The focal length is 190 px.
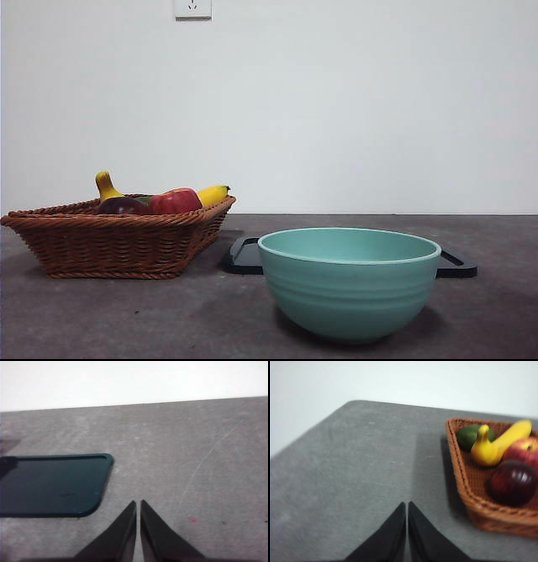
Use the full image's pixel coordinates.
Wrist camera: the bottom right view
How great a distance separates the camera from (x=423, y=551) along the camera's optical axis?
7.1 cm

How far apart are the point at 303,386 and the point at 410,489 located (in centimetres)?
63.0

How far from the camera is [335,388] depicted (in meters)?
0.70

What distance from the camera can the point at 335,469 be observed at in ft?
1.11

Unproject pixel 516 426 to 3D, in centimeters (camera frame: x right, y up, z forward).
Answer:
(22.7, 7.2, 39.6)

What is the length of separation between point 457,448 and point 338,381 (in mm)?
558

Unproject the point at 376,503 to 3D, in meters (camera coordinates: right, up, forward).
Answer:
(-0.046, -0.061, 0.280)

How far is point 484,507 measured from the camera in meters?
0.21

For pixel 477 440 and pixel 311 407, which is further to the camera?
pixel 311 407

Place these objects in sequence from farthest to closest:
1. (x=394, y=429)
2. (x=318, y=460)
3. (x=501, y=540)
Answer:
(x=394, y=429) > (x=318, y=460) > (x=501, y=540)

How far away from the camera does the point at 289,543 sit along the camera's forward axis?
0.22 m

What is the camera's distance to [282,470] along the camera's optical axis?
0.32m

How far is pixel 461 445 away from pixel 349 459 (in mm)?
234

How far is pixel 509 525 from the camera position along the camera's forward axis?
0.750 feet

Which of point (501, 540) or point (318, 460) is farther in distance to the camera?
point (318, 460)

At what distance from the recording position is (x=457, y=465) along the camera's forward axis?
0.27 m

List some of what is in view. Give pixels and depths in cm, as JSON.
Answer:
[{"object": "woven wicker basket", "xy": [460, 474], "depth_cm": 25.4}]

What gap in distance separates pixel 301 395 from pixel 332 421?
31.2 centimetres
